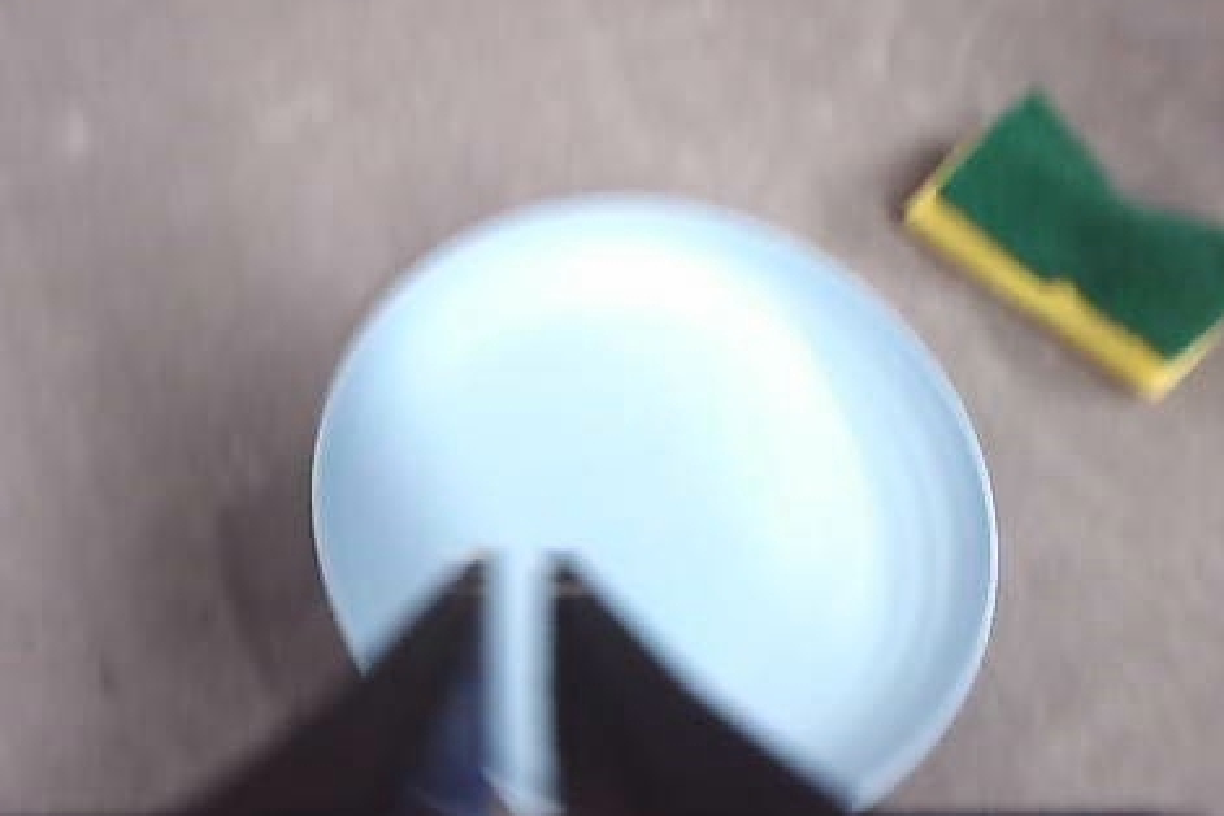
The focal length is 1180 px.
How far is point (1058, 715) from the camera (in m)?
0.345
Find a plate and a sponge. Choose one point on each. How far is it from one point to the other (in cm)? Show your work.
Plate: pixel (645, 388), depth: about 38.5 cm
Sponge: pixel (1136, 284), depth: about 39.9 cm
Offset in the image plane: about 17.0 cm
Depth offset = 39.9 - 38.5 = 1.4 cm
Total distance = sqrt(offset in the image plane^2 + depth offset^2) = sqrt(17.0^2 + 1.4^2) = 17.1 cm
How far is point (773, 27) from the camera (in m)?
0.491
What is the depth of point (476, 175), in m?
0.436
